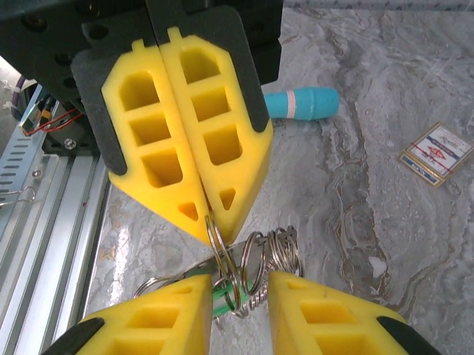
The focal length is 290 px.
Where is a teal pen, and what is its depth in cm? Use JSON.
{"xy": [300, 103], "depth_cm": 37.9}
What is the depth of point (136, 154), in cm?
8.4
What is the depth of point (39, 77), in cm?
10.4
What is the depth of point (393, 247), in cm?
31.4
